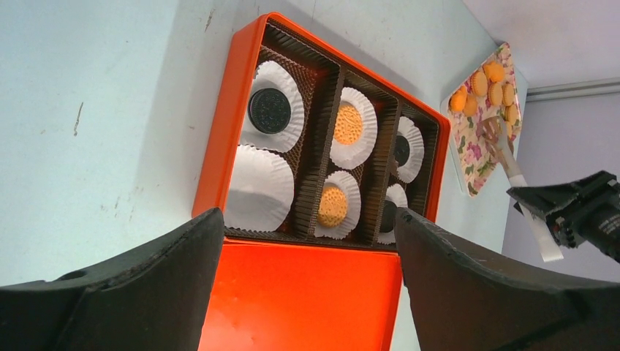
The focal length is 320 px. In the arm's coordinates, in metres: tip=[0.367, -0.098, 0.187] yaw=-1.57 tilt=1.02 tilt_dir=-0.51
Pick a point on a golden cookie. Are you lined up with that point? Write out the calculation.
Golden cookie: at (332, 206)
Spot straight below the gripper: (189, 189)
Gap right in the image ~ 0.164 m
Gap up in the image ~ -0.029 m
Image right, in the arm's axes = (cos(yaw), sin(yaw)) = (cos(-1.57), sin(-1.57)) = (0.001, -1.000)
Image up, in the arm's axes = (-sin(yaw), cos(yaw)) = (1.000, 0.001)
Move = gap right * image right + gap up * image up = 0.164 * (0.001, -1.000) + (-0.029) * (1.000, 0.001) = (-0.029, -0.164) m
Goal = tip + move = (0.367, -0.098) + (-0.029, -0.164) = (0.338, -0.262) m
Distance to move = sqrt((-0.029)**2 + (-0.164)**2) = 0.167 m
Lined up (within 0.02 m)? 0.167 >= 0.02, so no
